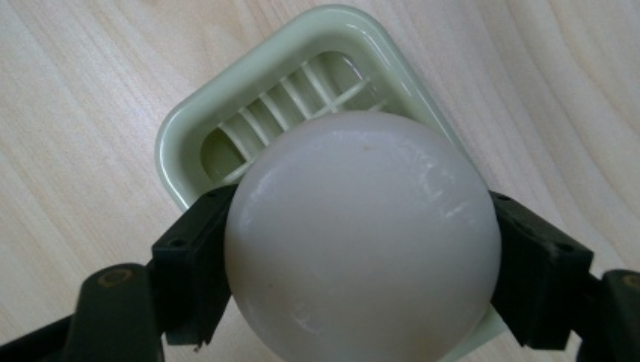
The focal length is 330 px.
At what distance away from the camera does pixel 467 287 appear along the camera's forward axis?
7.3 cm

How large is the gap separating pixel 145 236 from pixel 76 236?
0.03 meters

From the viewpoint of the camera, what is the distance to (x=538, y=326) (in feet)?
0.22

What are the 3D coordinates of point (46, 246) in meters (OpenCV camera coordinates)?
(-0.119, 0.029, 0.142)

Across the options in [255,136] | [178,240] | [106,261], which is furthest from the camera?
[106,261]

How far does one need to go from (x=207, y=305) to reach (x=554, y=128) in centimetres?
14.2

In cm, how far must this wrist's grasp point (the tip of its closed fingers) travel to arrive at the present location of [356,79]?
4.3

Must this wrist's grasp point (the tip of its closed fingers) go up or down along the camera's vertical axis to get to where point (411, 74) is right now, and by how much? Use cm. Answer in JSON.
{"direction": "up", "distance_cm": 3.9}

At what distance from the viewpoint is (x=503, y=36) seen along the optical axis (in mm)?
127

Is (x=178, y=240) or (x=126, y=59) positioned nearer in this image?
(x=178, y=240)

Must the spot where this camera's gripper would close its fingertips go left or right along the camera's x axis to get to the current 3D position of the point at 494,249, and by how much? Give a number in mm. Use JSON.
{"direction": "right", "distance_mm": 32}

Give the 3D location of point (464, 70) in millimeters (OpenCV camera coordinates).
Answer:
(57, -44, 129)

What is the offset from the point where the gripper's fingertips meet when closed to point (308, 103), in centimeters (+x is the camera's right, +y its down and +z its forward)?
(-1.3, -3.4, 0.4)

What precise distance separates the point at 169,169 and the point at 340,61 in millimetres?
68

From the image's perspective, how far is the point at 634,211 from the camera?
0.444ft

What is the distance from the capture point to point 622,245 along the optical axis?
137 millimetres

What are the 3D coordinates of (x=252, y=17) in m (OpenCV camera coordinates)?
(-0.026, -0.064, 0.128)

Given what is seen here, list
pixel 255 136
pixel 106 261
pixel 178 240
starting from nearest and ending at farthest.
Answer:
pixel 178 240
pixel 255 136
pixel 106 261

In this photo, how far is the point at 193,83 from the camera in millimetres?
132

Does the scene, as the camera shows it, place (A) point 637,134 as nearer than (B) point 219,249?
No

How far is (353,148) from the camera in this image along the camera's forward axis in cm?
7.1

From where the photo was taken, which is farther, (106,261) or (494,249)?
(106,261)

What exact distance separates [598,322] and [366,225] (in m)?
0.05

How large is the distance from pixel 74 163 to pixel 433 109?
5.66 inches

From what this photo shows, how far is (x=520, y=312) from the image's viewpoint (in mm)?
73

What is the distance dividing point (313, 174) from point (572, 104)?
0.399 ft

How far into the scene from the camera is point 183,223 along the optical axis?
0.07 meters
